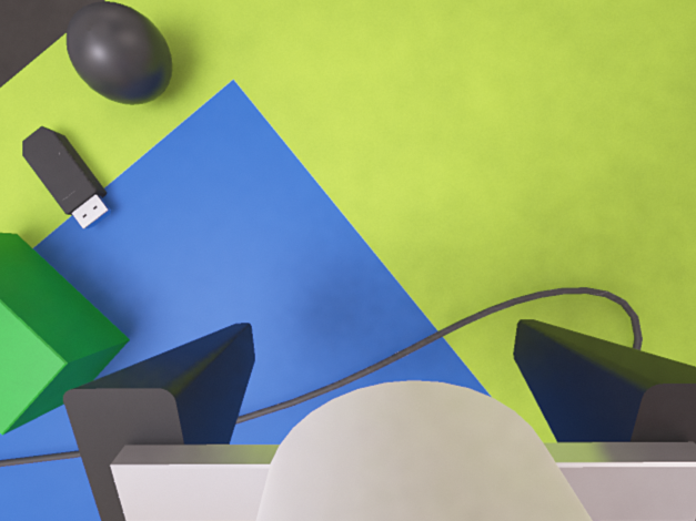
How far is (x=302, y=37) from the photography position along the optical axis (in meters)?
0.167

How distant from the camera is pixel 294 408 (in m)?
0.169

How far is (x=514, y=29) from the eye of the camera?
16.4 centimetres

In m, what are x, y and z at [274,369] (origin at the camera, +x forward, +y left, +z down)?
(0.169, 0.034, 0.051)

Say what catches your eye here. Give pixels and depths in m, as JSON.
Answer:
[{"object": "plug", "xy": [66, 176], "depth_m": 0.163}, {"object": "ball", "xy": [119, 52], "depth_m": 0.135}, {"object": "block", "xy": [40, 335], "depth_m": 0.135}]

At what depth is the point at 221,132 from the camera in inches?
6.63

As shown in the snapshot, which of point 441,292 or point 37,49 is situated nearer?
point 441,292

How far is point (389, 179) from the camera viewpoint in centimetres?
16.7

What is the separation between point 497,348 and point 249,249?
0.123 m

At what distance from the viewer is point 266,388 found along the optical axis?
0.556 ft

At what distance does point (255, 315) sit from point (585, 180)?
0.533ft

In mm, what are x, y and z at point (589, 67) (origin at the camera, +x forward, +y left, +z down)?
(163, -109, -87)

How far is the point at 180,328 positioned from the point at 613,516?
16.5cm

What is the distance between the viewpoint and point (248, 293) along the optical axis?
6.66 inches

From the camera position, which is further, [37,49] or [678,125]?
[37,49]

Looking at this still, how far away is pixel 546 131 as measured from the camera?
16.4 centimetres

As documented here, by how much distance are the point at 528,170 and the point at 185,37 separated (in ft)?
0.556
